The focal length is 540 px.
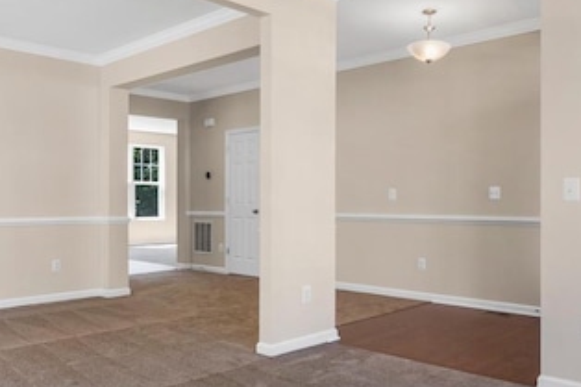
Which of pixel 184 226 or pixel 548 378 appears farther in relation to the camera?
pixel 184 226

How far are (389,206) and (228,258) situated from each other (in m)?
3.08

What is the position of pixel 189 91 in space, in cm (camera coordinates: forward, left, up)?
(857, 149, 156)

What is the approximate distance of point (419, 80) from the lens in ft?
19.5

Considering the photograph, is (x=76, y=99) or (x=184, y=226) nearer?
(x=76, y=99)

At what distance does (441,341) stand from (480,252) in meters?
1.55

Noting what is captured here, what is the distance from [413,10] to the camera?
4726 millimetres

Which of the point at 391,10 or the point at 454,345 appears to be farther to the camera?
the point at 391,10

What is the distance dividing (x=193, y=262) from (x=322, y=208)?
520cm

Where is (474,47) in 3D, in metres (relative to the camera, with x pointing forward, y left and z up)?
(5.42, -1.94, 1.52)

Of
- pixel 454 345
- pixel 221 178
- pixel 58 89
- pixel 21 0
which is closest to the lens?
pixel 454 345

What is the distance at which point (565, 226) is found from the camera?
9.52ft

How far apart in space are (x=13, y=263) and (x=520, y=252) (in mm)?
5247

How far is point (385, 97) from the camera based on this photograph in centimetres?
628

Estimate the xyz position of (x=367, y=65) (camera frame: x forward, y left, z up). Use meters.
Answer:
(6.48, -0.97, 1.55)

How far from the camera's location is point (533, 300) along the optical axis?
16.1 ft

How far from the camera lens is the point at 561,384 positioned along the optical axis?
9.44ft

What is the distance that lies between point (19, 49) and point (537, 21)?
5.28 metres

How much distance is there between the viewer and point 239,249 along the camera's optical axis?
8135mm

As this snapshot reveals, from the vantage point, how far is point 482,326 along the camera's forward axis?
179 inches

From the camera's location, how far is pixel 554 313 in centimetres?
293

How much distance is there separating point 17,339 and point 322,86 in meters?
3.18

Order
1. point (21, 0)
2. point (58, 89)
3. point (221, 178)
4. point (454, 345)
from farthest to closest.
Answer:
point (221, 178)
point (58, 89)
point (21, 0)
point (454, 345)
